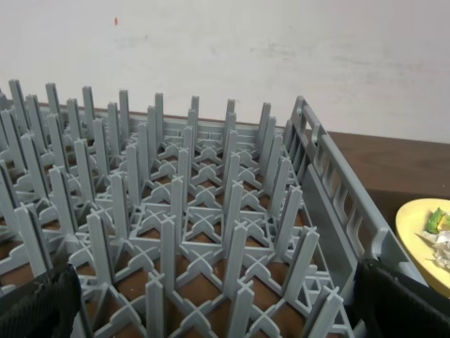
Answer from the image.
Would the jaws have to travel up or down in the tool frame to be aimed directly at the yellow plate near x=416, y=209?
Down.
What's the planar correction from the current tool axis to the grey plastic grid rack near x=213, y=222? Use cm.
Left 0.1 cm / down 13.1 cm.
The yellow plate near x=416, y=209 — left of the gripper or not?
No.
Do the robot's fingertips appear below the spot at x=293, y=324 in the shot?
No.
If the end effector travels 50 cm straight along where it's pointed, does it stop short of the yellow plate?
No.
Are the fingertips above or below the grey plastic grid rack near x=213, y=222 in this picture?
Below.
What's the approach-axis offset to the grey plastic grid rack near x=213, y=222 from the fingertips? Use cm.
21.0 cm.
